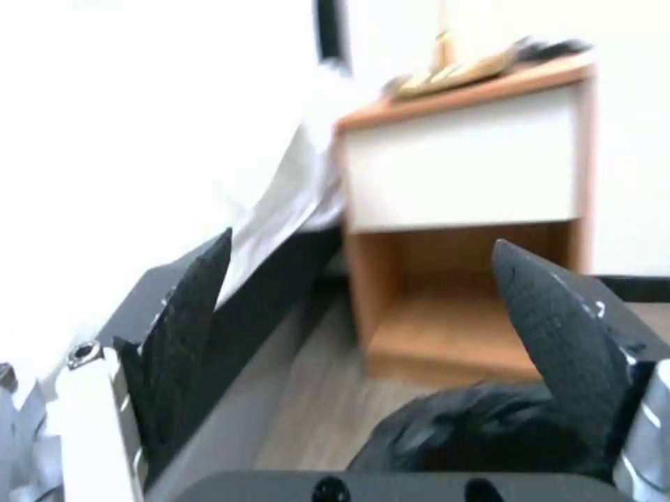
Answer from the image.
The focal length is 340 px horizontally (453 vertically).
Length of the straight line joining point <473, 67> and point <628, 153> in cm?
44.2 centimeters.
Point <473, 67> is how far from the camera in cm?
53.7 centimeters.
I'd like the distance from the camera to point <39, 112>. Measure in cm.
26.6 centimeters.
